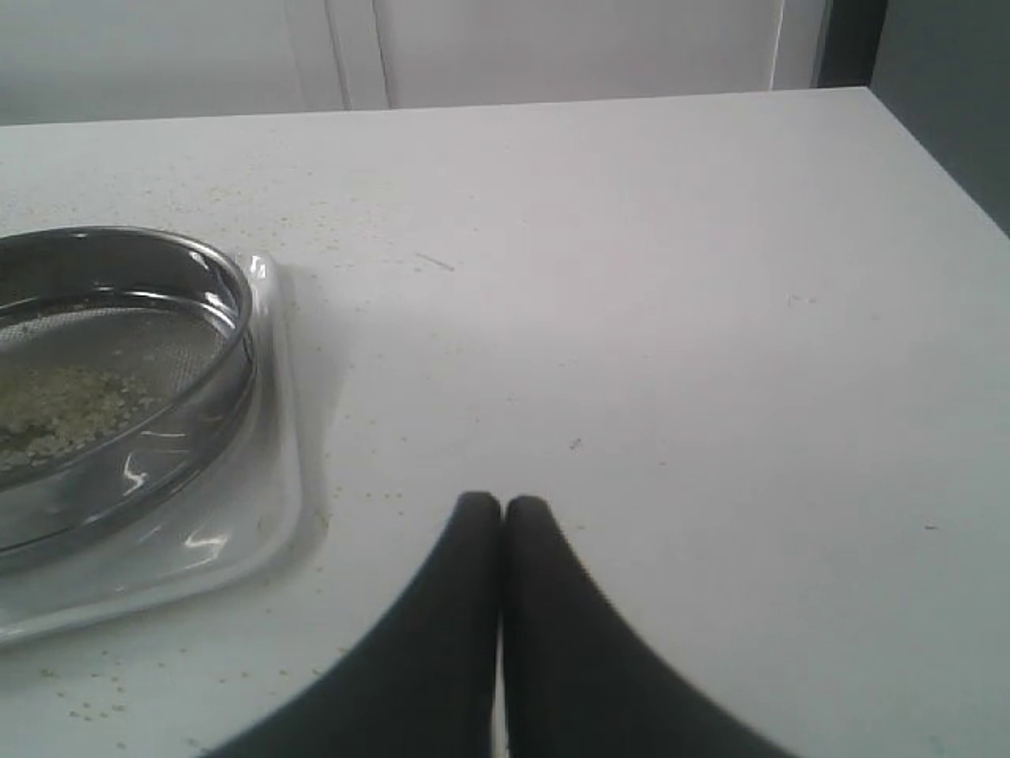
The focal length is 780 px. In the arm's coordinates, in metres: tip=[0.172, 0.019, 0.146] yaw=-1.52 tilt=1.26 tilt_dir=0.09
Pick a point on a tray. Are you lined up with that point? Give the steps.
Tray: pixel (281, 474)
Spot straight below the gripper: below the picture
Gap right in the picture ≈ -0.114 m
Gap up in the picture ≈ 0.164 m
Picture right, in the arm's axes = (cos(yaw), sin(yaw)) = (cos(-1.52), sin(-1.52)) = (0.051, -0.999)
Picture up, in the arm's axes = (-sin(yaw), cos(yaw)) = (0.999, 0.051)
Move = gap right × picture right + gap up × picture up = -0.114 × (0.051, -0.999) + 0.164 × (0.999, 0.051) = (0.158, 0.122) m
New position = tip + move = (0.172, 0.019) + (0.158, 0.122) = (0.330, 0.141) m
Length of the move = √(0.158² + 0.122²) = 0.200 m
Lined up (within 0.02 m)? 0.200 ≥ 0.02, so no
